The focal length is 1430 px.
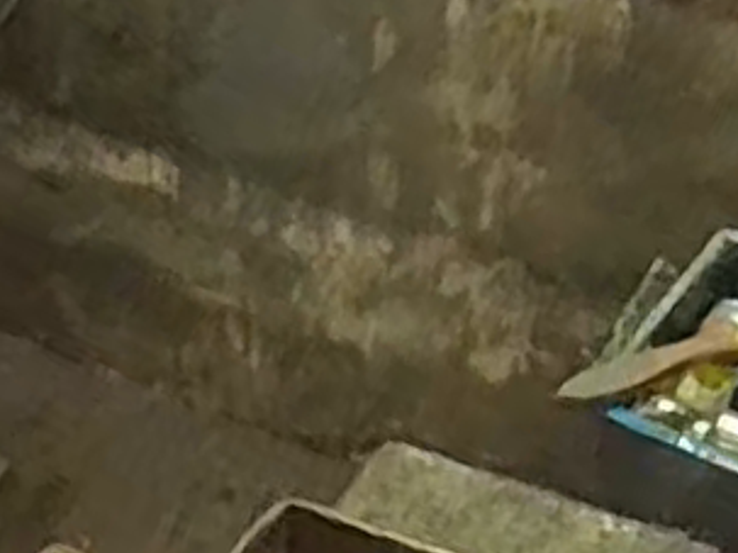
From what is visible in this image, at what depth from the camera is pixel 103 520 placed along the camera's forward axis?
2.07m

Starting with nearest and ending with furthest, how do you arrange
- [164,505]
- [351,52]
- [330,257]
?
[351,52], [330,257], [164,505]

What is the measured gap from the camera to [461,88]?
1.52 metres

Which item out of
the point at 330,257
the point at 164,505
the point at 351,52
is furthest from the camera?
the point at 164,505

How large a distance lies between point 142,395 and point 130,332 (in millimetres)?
92

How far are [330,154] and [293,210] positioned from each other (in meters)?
0.11

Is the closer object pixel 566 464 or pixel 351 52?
pixel 351 52

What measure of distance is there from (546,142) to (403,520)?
0.56 metres

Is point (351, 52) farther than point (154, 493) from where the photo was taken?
No

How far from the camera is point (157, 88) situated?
178.7 centimetres

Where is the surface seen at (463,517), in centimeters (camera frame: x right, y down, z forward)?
(7.5, 19.0, 112.3)

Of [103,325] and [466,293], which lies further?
[103,325]

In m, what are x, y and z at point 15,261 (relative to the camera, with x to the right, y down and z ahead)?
(-0.505, -0.021, 2.083)

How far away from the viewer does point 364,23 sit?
1.56 metres

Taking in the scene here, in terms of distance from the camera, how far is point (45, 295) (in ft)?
6.84

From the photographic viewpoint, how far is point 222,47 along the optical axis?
167.8cm

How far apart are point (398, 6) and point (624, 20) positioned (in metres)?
0.26

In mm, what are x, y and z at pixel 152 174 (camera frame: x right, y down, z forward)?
(-280, -132, 1867)

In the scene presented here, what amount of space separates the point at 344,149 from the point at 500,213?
0.20 metres

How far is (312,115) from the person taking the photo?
5.494 feet

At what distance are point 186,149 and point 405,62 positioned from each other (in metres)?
0.39

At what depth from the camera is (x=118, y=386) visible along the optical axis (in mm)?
2064

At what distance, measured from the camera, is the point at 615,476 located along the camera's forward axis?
1.80m
